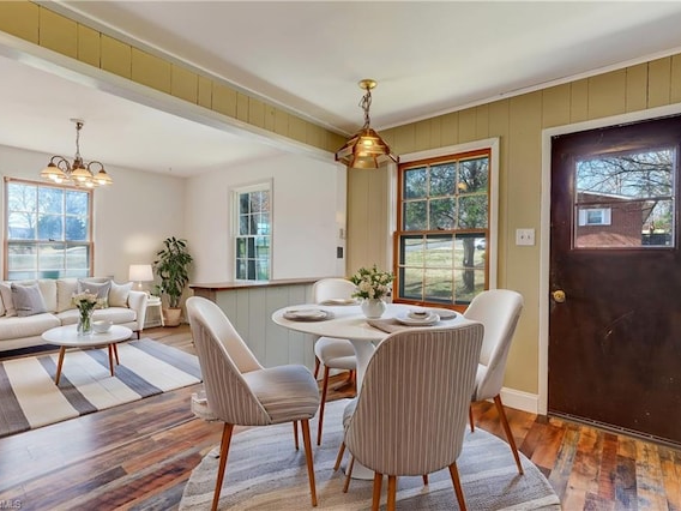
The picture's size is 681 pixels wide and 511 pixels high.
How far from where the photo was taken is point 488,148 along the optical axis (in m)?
2.90

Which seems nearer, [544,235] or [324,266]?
[544,235]

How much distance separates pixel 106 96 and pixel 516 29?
312cm

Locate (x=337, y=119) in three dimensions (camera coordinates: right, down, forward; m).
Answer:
(-0.02, -1.28, 3.40)

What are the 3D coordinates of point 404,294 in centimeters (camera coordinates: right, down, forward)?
(63, 38, 349)

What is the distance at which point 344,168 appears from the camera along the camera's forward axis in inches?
151

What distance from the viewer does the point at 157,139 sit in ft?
14.0

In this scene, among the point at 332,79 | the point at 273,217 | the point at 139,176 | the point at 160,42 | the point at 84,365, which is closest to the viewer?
the point at 160,42

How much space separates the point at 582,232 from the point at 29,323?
555 centimetres

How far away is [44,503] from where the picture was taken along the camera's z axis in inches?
69.7

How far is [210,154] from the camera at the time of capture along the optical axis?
16.0 ft

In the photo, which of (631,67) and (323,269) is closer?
(631,67)

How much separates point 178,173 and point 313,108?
151 inches

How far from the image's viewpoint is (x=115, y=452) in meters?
2.21

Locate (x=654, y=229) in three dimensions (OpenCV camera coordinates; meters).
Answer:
(1.99, -0.16, 2.22)

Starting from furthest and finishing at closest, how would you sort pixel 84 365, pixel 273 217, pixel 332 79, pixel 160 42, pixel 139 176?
pixel 139 176 > pixel 273 217 > pixel 84 365 > pixel 332 79 > pixel 160 42

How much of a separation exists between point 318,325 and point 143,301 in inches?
162

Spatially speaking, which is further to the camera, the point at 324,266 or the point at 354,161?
the point at 324,266

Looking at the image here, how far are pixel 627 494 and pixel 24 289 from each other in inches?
230

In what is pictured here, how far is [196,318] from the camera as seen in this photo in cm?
158

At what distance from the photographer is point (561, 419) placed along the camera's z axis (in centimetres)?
256

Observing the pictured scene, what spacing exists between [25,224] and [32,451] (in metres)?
3.90

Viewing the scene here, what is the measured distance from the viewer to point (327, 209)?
413 cm
